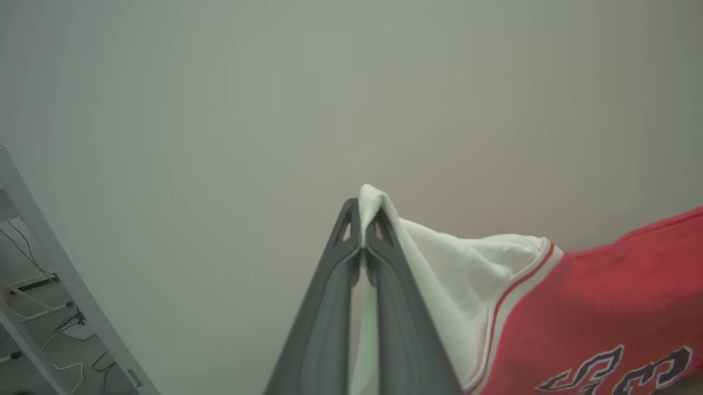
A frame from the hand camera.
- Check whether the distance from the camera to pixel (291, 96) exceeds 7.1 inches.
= Yes
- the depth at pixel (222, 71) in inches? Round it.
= 12
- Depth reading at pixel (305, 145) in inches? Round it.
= 13
